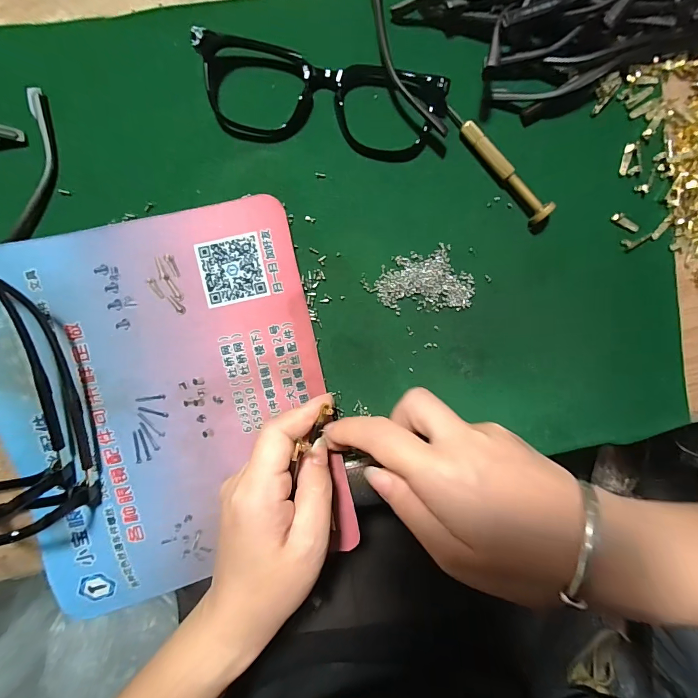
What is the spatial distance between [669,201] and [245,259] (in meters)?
0.275

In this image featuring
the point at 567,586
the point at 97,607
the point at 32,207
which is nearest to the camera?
the point at 567,586

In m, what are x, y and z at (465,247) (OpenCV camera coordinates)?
(0.074, -0.065, 0.237)

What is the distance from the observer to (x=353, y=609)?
0.289 metres

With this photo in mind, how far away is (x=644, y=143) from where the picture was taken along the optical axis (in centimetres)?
23.7

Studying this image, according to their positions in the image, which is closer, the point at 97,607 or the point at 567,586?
the point at 567,586

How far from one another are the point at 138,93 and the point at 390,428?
24.0 centimetres

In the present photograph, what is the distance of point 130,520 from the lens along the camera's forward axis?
237 millimetres

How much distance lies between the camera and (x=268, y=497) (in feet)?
0.595

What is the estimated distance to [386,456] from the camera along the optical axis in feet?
0.582

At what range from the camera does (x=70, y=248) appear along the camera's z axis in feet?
0.721

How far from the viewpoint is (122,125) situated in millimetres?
220

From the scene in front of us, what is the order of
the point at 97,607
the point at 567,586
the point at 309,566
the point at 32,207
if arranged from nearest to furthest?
the point at 567,586 < the point at 309,566 < the point at 32,207 < the point at 97,607

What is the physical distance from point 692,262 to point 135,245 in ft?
1.179

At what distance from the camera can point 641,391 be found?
0.256m

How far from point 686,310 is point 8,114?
1.441 feet

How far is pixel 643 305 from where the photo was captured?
0.826ft

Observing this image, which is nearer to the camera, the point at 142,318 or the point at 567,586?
the point at 567,586

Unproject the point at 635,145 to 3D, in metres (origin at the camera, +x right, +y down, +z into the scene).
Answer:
(0.181, -0.128, 0.234)

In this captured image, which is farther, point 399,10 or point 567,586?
point 399,10

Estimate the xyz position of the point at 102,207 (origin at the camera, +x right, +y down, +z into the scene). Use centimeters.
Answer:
(-14.7, -8.5, 22.2)

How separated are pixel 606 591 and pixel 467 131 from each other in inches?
9.49

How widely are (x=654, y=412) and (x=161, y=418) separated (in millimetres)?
329
